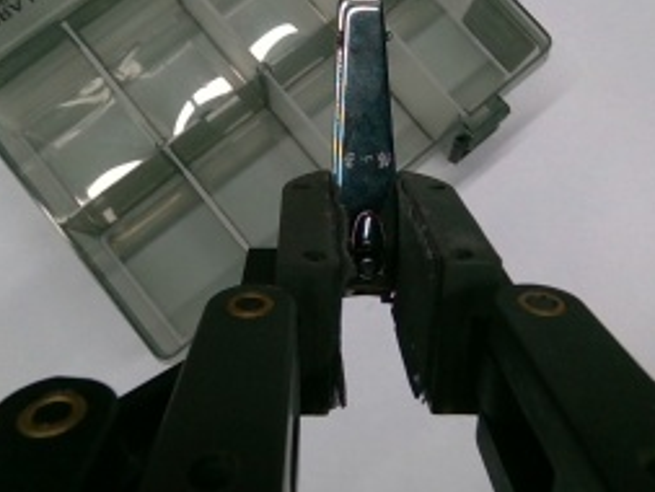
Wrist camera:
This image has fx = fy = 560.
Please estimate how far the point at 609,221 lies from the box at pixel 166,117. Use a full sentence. The distance from the point at 609,221 to the box at pixel 166,117 is 207 millimeters.
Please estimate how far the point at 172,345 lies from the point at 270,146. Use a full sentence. The distance from the point at 172,345 to the point at 270,146 is 95 millimeters.
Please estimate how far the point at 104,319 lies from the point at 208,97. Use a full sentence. The distance from the point at 104,319 to the point at 208,97 is 108 millimeters.
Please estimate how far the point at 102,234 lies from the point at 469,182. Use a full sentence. The distance from the point at 102,234 to the point at 469,182 is 163 millimeters.
